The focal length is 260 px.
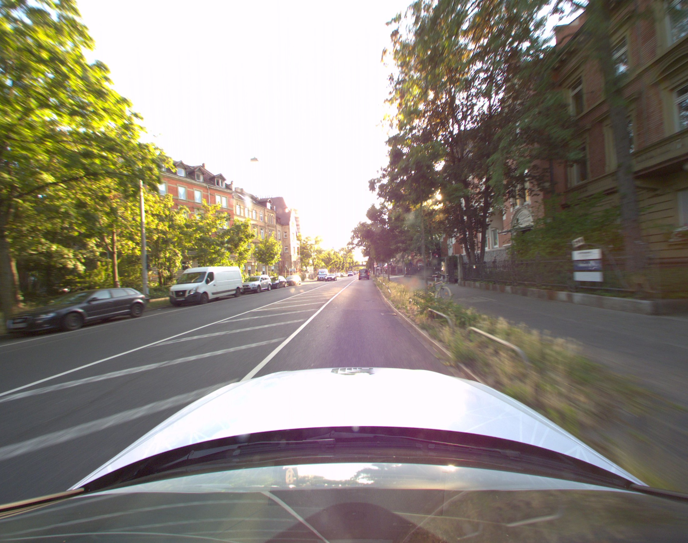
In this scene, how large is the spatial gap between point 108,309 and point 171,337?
6527mm

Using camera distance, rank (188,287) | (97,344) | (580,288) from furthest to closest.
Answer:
(188,287), (580,288), (97,344)

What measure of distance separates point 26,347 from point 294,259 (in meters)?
58.9

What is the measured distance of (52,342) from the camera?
696cm

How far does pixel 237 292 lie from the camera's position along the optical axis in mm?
20388

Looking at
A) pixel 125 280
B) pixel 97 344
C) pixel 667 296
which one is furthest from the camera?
pixel 125 280

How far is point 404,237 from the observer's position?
74.5 ft

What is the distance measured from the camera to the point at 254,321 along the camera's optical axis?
8.34 metres

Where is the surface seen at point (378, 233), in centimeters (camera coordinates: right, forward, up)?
(248, 2118, 300)

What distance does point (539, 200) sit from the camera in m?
15.5

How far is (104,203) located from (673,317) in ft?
73.3

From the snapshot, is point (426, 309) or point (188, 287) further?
point (188, 287)

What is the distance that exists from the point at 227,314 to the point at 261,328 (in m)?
3.78

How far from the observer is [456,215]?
46.0 ft

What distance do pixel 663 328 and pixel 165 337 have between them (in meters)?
10.1

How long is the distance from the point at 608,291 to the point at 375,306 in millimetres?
7377

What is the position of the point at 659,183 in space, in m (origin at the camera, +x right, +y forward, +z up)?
(12.03, 9.95, 3.32)

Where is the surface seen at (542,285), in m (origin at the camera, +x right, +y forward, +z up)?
(6.54, 8.71, -0.52)

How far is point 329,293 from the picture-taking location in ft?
60.2

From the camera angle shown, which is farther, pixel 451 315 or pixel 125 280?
pixel 125 280

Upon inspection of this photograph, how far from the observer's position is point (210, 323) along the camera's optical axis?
324 inches

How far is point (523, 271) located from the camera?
39.1 feet

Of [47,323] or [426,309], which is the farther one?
[47,323]
